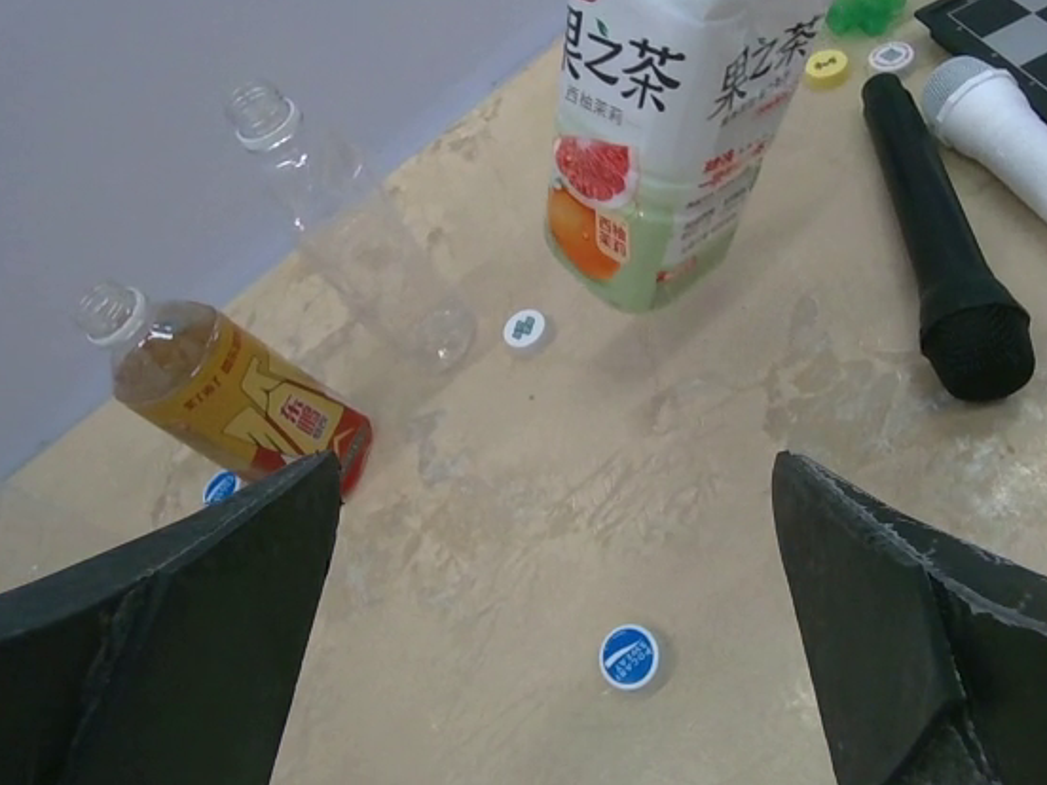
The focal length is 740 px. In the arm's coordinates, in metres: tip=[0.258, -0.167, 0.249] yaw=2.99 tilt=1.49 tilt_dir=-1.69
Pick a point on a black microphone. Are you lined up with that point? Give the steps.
Black microphone: pixel (975, 344)
Where the gripper would land if it went straight down: (753, 697)
Offset right in the image: about 0.128 m
Offset up in the image: about 0.131 m
Image right, in the arm's axes = (cos(yaw), sin(yaw)) = (cos(2.99), sin(2.99)) = (-0.989, 0.151)
Image up, in the arm's axes = (-sin(yaw), cos(yaw)) = (-0.151, -0.989)
Move = offset right * image right + offset up * image up = 0.128 * (-0.989, 0.151) + 0.131 * (-0.151, -0.989) = (-0.146, -0.110) m
Target = tip + move = (0.258, -0.167) + (-0.146, -0.110) = (0.112, -0.277) m
Distance to move = sqrt((-0.146)^2 + (-0.110)^2) = 0.183 m
Lined up (within 0.02 m)? 0.183 >= 0.02, so no
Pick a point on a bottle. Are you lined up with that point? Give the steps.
Bottle: pixel (188, 368)
Where the gripper would land if it went straight down: (753, 697)
Offset right in the image: about -0.231 m
Offset up in the image: about 0.137 m
Image right, in the arm's axes = (cos(yaw), sin(yaw)) = (cos(2.99), sin(2.99)) = (-0.989, 0.151)
Image up, in the arm's axes = (-sin(yaw), cos(yaw)) = (-0.151, -0.989)
Move = offset right * image right + offset up * image up = -0.231 * (-0.989, 0.151) + 0.137 * (-0.151, -0.989) = (0.208, -0.170) m
Target = tip + move = (0.258, -0.167) + (0.208, -0.170) = (0.466, -0.337) m
Distance to move = sqrt(0.208^2 + (-0.170)^2) = 0.269 m
Lined up (within 0.02 m)? 0.269 >= 0.02, so no
